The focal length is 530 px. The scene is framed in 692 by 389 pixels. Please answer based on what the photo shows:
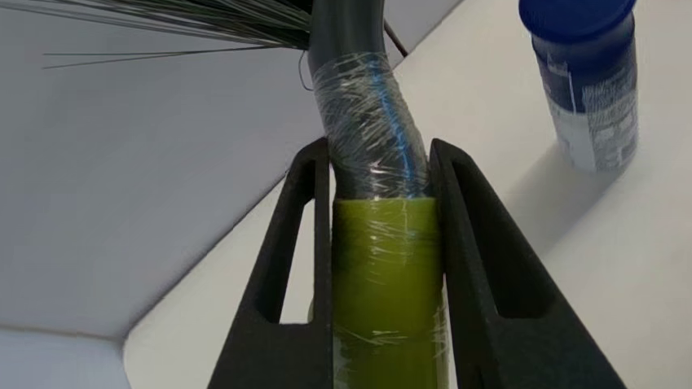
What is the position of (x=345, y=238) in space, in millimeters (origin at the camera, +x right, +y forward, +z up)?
(0, 106, -9)

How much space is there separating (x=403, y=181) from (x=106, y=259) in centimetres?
42.3

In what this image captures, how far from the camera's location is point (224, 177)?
1.556ft

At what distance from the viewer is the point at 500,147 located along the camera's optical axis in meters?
0.42

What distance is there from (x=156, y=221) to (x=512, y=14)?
1.194 feet

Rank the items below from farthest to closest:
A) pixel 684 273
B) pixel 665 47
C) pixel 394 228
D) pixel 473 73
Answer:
1. pixel 473 73
2. pixel 665 47
3. pixel 684 273
4. pixel 394 228

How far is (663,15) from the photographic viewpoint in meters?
0.39

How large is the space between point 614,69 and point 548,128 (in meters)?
0.16

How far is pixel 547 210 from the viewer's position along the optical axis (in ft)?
1.27

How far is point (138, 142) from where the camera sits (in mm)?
396

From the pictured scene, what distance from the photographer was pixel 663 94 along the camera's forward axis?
374mm

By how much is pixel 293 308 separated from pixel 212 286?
0.335 ft

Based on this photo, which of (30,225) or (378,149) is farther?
(30,225)

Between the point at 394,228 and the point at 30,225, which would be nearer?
the point at 394,228

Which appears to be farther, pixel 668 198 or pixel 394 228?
pixel 668 198

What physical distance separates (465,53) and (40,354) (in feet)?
1.50

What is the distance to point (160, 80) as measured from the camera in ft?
1.22

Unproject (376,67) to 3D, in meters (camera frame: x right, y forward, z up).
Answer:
(0.007, 0.114, 0.028)

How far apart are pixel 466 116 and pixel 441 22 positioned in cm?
10.7

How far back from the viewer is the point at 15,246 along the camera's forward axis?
39.8cm

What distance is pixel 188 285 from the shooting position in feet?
1.76

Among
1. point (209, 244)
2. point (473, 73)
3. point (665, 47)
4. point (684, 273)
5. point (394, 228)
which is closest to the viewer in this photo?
point (394, 228)

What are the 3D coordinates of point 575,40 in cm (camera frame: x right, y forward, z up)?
(10.1, 22.9, 6.8)
